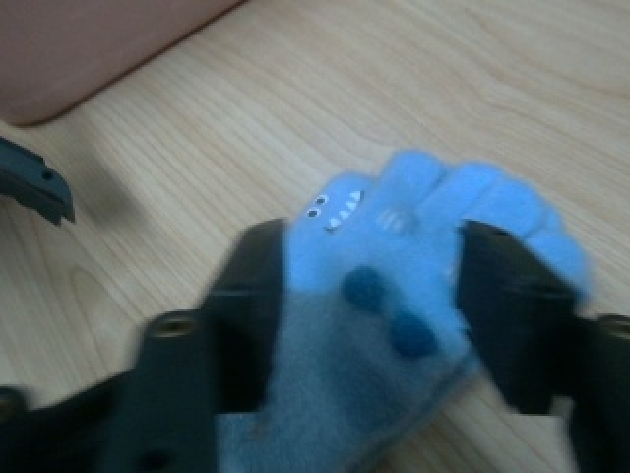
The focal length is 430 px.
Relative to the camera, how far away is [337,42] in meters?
0.221

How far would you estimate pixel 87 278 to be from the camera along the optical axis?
0.172 meters

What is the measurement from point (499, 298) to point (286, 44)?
193mm

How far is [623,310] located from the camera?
0.135 meters

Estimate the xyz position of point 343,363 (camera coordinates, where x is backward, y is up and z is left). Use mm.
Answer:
(-112, -33, -8)

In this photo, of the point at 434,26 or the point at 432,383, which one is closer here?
the point at 432,383

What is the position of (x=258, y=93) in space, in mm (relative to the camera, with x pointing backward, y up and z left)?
(-210, 70, 27)

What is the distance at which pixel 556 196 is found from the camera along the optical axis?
0.159 m

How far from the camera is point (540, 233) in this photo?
13.3 centimetres

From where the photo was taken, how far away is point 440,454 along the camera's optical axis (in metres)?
0.124

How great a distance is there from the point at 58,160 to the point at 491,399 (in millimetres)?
213

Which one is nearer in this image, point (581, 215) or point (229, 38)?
point (581, 215)

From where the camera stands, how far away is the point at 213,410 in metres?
0.054

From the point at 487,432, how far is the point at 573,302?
2.90 inches

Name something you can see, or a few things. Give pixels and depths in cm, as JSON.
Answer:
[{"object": "blue glove", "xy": [386, 296], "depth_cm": 12.2}]

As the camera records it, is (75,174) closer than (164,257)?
No

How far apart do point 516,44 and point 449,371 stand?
0.167 m

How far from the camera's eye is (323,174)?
0.180 meters
